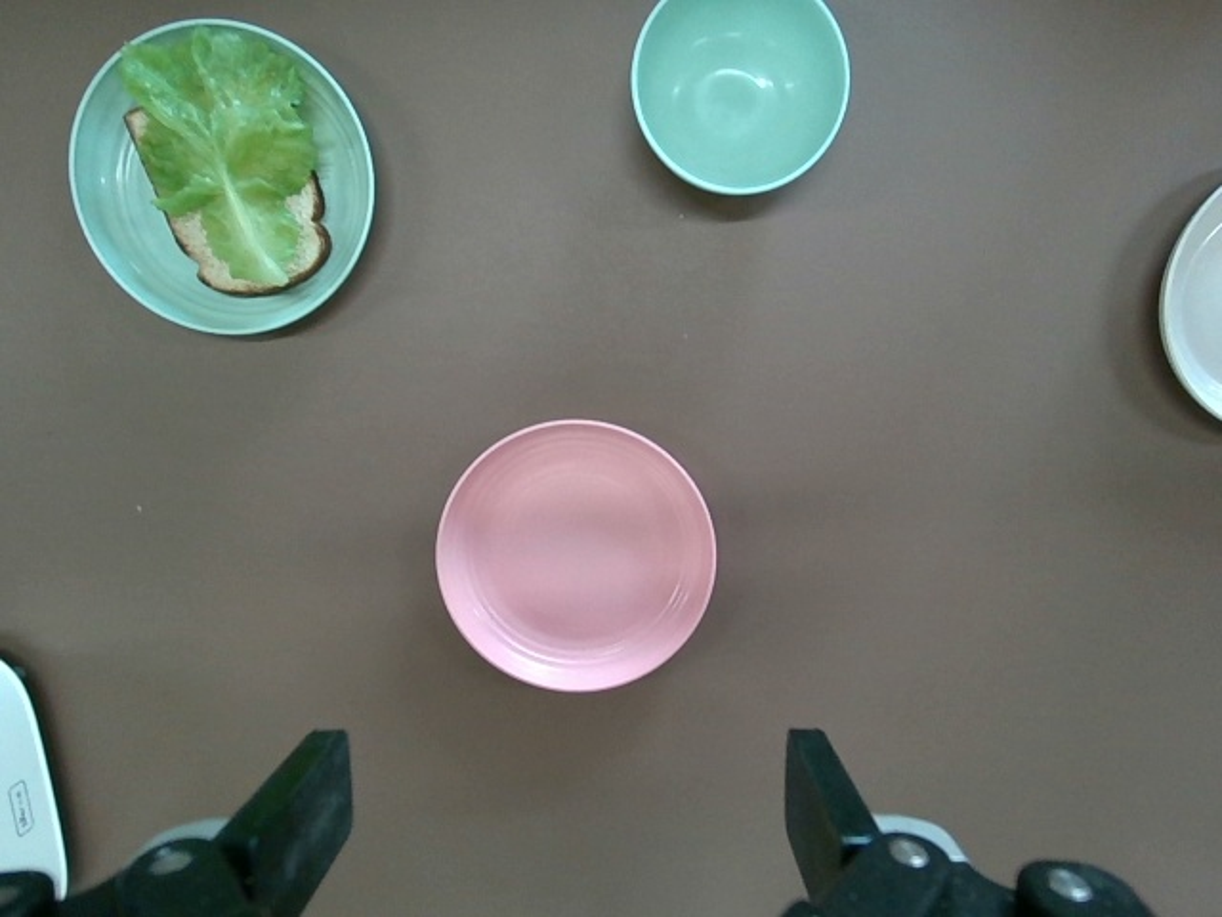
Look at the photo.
Question: Which direction in the image, down or up, should the blue plate near (128,237) be moved toward the pink plate near (575,539)?
Answer: down

Question: Judging by the photo, is the blue plate near (128,237) more to the left or more to the right than the pink plate near (575,539)?
Answer: left

Question: width of the pink plate near (575,539) more than 0.1 m?
Answer: Yes

